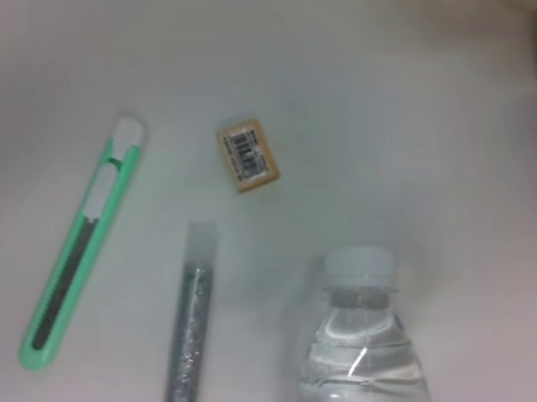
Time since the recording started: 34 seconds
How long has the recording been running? It has been running for 34 seconds.
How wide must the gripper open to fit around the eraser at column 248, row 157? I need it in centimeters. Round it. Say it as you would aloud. two centimetres
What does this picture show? A green and white utility knife, a small tan block with a barcode label, a clear tube with dark, speckled contents and a clear plastic bottle lie on a pale surface.
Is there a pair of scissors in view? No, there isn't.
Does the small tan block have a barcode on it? Yes, it does.
